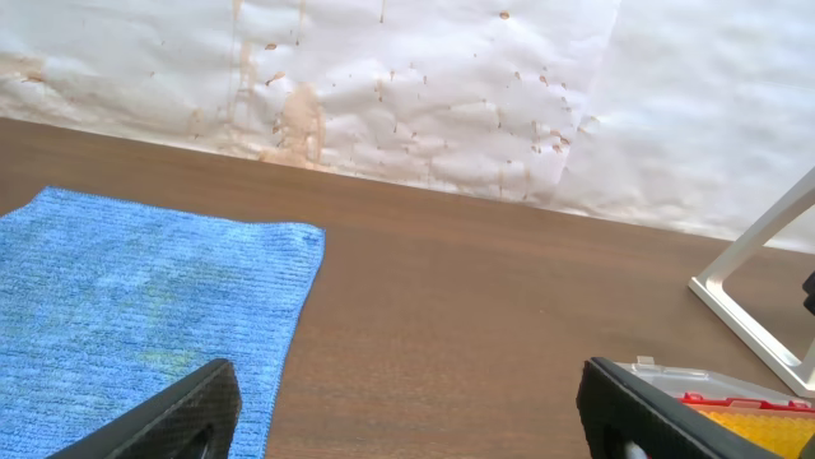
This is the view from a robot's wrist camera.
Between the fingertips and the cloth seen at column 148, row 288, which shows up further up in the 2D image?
the cloth seen at column 148, row 288
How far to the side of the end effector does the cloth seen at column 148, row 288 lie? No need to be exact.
left: 21 cm
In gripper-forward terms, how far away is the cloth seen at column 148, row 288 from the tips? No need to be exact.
19 cm
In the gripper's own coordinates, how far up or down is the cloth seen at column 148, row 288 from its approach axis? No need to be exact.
down: 11 cm
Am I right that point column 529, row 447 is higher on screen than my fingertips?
no
